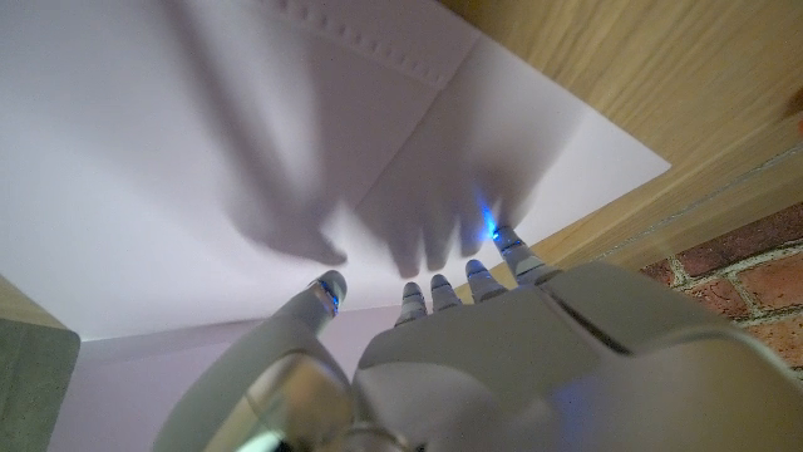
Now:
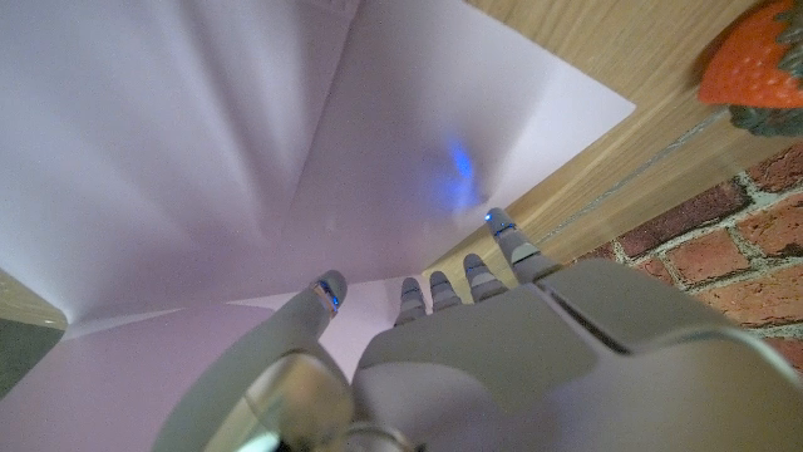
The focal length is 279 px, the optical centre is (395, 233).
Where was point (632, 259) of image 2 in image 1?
[695, 279]
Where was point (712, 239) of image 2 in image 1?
[796, 261]
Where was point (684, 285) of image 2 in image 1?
[760, 311]
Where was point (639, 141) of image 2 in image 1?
[718, 168]
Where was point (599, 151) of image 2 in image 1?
[671, 180]
